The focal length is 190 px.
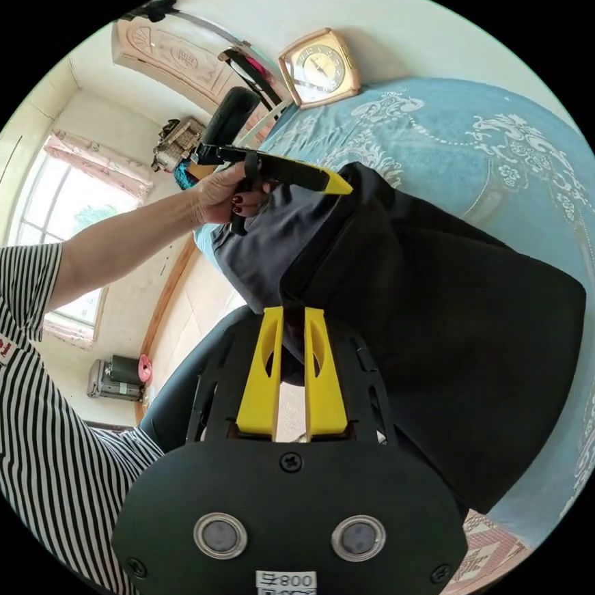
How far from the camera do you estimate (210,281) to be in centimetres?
163.0

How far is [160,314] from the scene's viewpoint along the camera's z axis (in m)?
2.34

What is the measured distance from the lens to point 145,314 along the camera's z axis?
2.24 m

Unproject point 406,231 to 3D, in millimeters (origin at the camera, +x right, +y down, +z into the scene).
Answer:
(120, -75, 188)

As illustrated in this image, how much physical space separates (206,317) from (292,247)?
4.611 feet

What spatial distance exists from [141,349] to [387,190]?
347.4 centimetres

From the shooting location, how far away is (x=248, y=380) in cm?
7.1

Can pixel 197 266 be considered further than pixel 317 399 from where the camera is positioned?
Yes

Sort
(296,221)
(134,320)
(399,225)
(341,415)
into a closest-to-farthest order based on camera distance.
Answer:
(341,415) < (399,225) < (296,221) < (134,320)

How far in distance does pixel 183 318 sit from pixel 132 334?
1360 mm

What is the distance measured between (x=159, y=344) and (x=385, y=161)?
2842 mm

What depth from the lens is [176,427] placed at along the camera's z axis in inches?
7.71

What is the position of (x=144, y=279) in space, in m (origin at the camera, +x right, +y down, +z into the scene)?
(-2.043, -0.289, 2.080)

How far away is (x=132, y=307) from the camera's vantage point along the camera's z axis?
207.7 centimetres

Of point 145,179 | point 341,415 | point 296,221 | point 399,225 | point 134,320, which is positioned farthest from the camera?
point 134,320

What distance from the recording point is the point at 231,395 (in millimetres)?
64

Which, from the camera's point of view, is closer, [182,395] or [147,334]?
[182,395]

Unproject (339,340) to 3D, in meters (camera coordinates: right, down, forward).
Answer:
(0.021, 0.021, 0.092)

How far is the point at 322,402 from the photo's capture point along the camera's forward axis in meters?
0.06

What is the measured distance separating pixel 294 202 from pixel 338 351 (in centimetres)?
32.1

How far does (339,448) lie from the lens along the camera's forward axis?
4.4 cm

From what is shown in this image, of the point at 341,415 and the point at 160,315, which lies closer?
the point at 341,415
